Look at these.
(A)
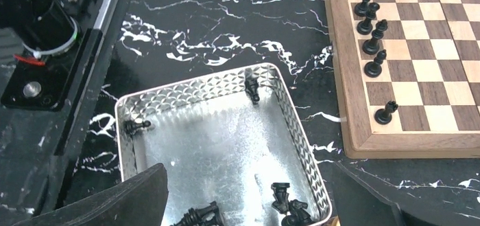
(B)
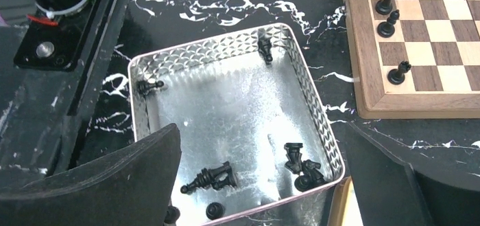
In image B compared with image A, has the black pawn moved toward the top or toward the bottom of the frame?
toward the top
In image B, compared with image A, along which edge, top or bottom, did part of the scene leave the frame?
top
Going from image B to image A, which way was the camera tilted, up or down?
up
